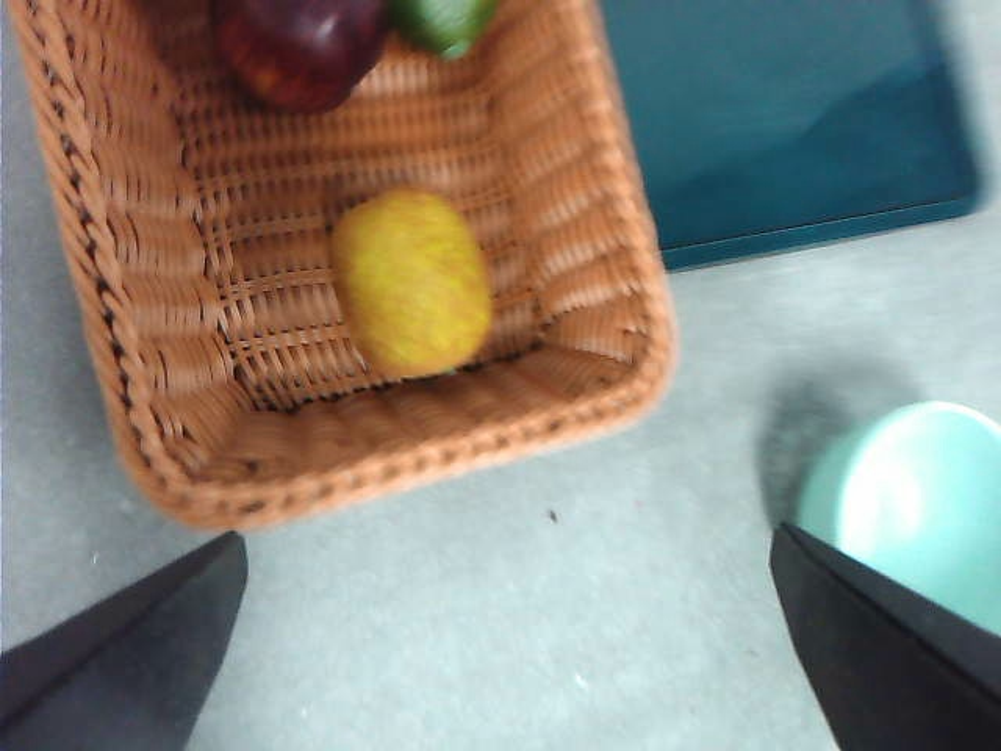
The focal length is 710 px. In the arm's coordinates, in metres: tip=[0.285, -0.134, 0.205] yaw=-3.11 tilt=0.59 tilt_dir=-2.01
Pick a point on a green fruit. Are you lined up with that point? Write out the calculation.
Green fruit: at (443, 27)
Where the gripper would land: (389, 514)
Offset right in the picture ≈ 0.011 m
Offset up in the picture ≈ 0.188 m
Picture right, in the arm's axes = (cos(yaw), sin(yaw)) = (cos(-3.11), sin(-3.11)) = (-1.000, -0.032)
Picture up, in the arm's axes = (-sin(yaw), cos(yaw)) = (0.032, -1.000)
Move = offset right × picture right + offset up × picture up = 0.011 × (-1.000, -0.032) + 0.188 × (0.032, -1.000) = (-0.005, -0.188) m
Goal = tip + move = (0.285, -0.134) + (-0.005, -0.188) = (0.280, -0.322) m
Length of the move = √((-0.005)² + (-0.188)²) = 0.188 m
Lined up (within 0.02 m)? 0.188 ≥ 0.02, so no
